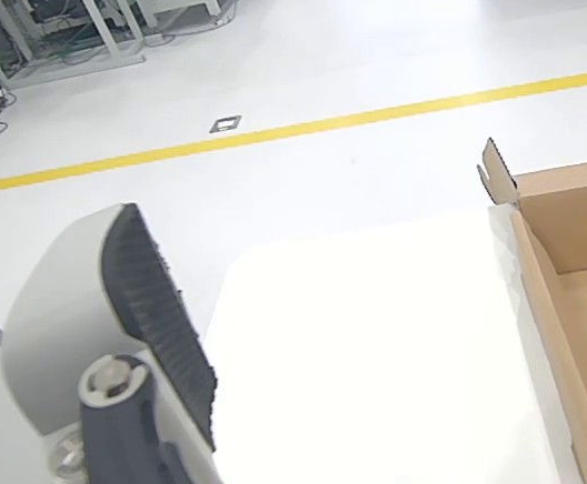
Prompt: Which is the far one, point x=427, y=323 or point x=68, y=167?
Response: point x=68, y=167

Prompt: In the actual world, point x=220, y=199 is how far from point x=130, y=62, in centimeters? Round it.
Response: 187 cm

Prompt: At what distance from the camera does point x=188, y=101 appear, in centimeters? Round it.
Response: 274 cm

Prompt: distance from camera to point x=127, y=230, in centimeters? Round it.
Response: 11 cm

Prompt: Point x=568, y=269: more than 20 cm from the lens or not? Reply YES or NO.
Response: YES

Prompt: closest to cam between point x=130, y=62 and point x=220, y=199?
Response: point x=220, y=199

